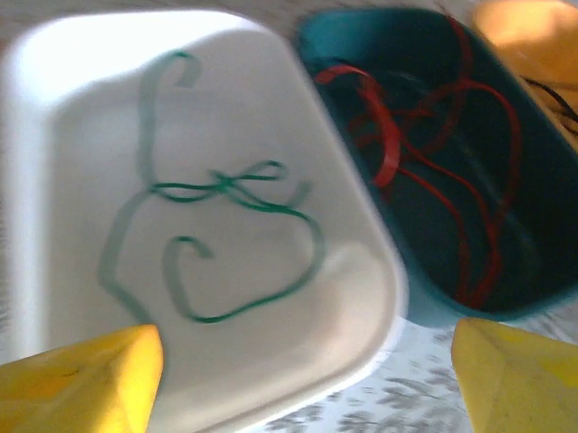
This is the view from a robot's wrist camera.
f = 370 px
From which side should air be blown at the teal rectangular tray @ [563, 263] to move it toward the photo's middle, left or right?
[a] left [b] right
[b]
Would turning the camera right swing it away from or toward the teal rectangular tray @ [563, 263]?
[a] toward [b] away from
[a]
